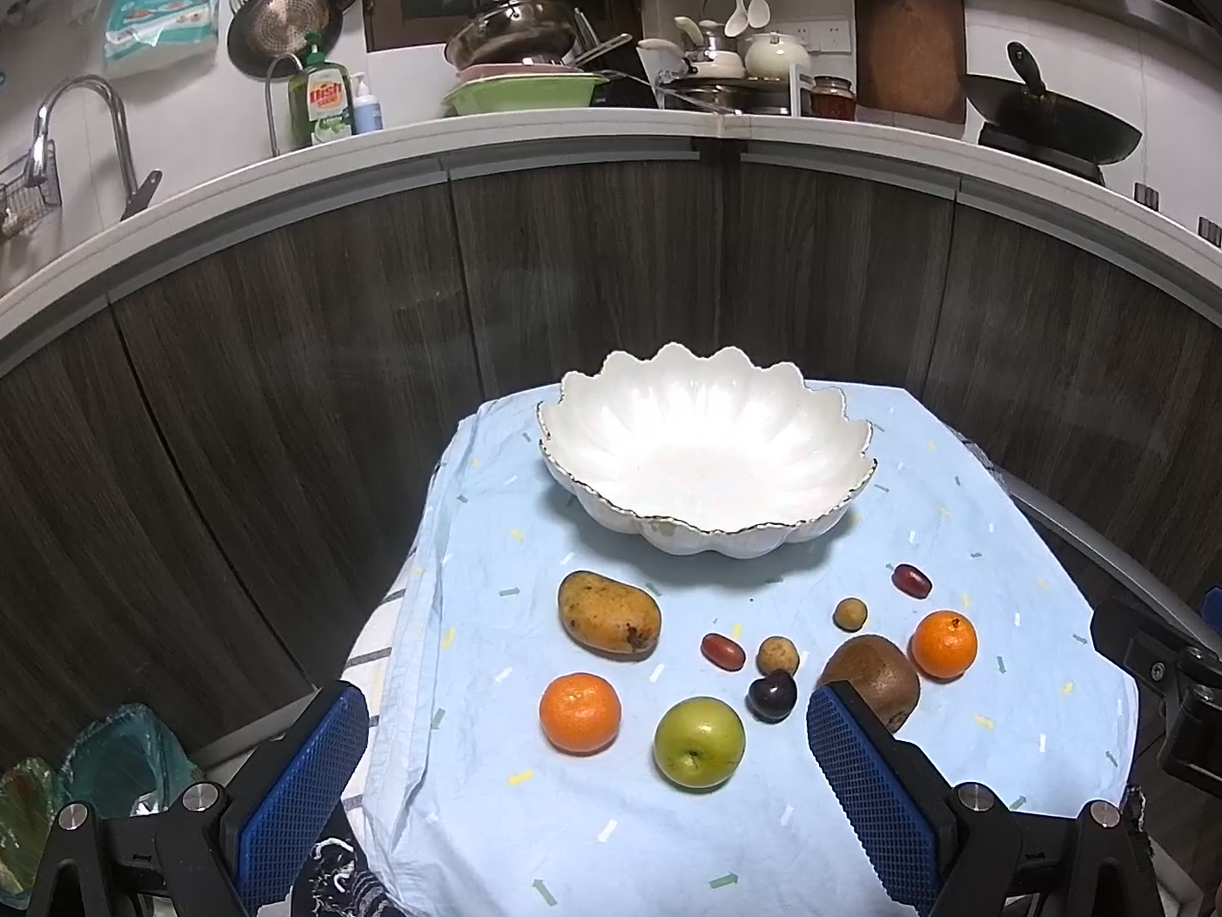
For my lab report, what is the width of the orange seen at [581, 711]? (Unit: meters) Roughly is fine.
0.04
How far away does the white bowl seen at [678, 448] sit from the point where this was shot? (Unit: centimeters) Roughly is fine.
50
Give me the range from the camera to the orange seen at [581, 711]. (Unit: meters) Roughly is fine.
0.27
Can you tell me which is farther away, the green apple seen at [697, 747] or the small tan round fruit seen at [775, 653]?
small tan round fruit
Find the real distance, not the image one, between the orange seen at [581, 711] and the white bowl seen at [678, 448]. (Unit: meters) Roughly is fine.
0.30
